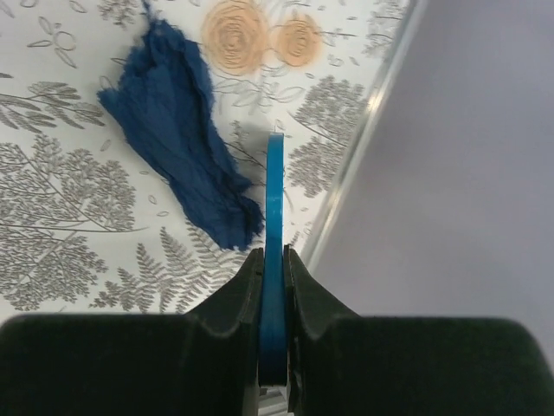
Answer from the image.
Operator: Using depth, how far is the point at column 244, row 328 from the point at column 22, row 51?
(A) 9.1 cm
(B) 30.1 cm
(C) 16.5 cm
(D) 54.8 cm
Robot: (C)
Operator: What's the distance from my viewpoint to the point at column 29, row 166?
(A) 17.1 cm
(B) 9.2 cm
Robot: (A)
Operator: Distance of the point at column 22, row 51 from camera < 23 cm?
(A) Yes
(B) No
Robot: (A)
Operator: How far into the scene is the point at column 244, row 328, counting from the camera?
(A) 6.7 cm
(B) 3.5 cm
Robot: (A)
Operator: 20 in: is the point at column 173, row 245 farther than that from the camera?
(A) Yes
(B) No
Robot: (B)
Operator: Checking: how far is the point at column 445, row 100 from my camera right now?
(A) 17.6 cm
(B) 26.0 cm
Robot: (B)
